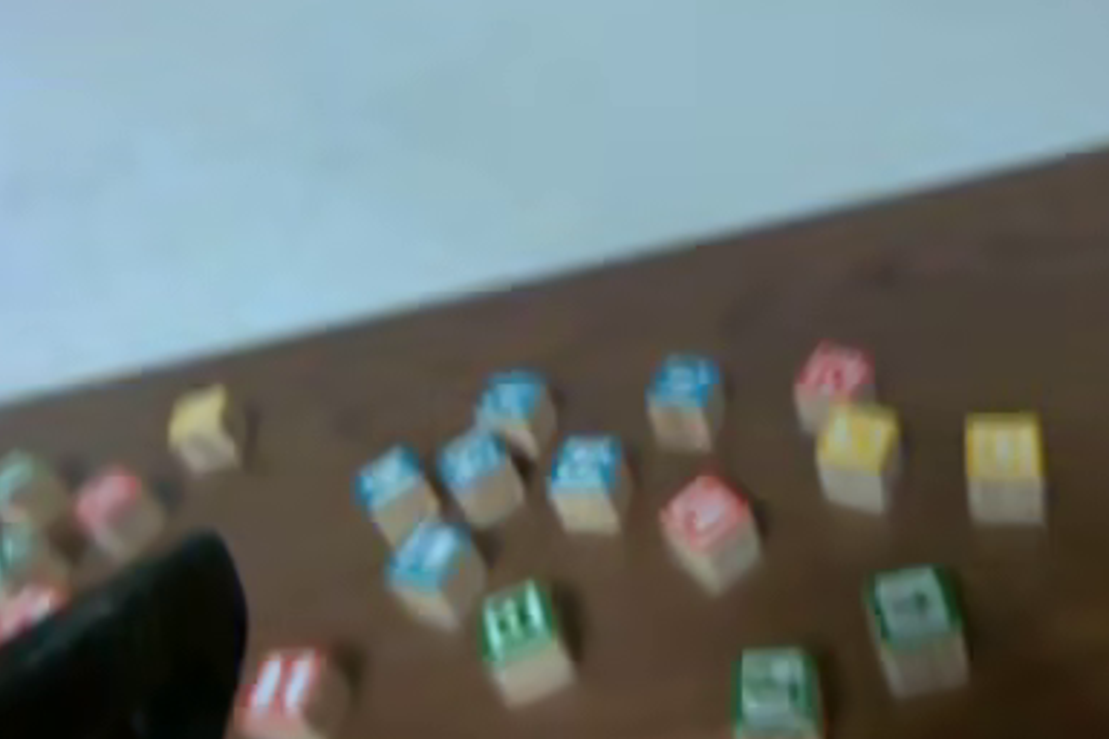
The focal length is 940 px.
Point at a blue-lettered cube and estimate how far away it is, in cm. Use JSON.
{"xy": [590, 477], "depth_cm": 44.1}
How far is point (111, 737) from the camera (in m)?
0.07
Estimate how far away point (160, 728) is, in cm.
8.2
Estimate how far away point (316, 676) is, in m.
0.39
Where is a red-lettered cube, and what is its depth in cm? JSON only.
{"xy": [711, 532], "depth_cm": 40.1}
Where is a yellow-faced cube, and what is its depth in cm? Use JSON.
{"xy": [1000, 434], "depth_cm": 40.6}
